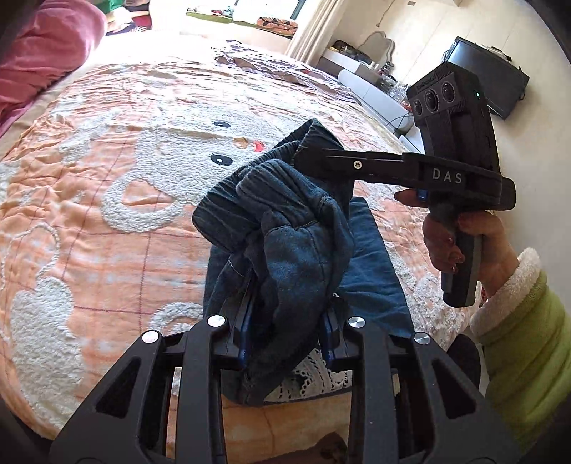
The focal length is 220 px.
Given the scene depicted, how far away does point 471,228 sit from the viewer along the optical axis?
0.12m

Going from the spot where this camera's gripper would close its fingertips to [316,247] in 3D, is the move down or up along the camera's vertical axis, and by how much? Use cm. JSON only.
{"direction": "up", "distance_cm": 2.6}

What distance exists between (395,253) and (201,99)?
479mm

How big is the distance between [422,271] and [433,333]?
0.355 ft

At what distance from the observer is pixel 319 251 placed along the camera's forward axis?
0.09 metres

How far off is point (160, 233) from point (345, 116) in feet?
2.26

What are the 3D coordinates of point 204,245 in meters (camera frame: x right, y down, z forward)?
(-0.075, 0.016, 0.195)

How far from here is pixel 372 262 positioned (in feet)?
0.77

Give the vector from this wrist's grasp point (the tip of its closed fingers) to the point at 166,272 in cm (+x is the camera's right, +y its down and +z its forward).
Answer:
(-10.0, 0.2, 3.2)

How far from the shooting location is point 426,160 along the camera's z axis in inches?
3.64

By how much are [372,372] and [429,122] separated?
19.0 cm

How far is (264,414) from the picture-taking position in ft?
0.40

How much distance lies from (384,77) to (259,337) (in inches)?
100.90

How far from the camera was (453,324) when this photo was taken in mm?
249

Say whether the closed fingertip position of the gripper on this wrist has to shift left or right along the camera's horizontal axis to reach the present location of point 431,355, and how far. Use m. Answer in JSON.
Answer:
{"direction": "right", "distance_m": 0.050}

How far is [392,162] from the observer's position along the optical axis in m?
0.10

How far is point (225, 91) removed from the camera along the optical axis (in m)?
0.46

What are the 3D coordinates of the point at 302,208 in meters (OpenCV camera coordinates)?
(0.008, -0.009, 0.098)

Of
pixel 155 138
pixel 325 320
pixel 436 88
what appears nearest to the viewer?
pixel 325 320

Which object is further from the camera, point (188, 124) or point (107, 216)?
point (188, 124)

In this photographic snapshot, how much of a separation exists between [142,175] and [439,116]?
0.31 metres

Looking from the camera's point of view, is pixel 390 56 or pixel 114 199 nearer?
pixel 114 199

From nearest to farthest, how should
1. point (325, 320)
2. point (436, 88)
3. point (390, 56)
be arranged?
point (325, 320) → point (436, 88) → point (390, 56)

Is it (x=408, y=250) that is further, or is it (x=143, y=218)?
(x=408, y=250)

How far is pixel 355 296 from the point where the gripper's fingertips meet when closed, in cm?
9.8

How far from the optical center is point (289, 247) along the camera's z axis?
88mm

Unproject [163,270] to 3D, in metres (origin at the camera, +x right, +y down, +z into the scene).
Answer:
(-0.102, 0.036, 0.163)
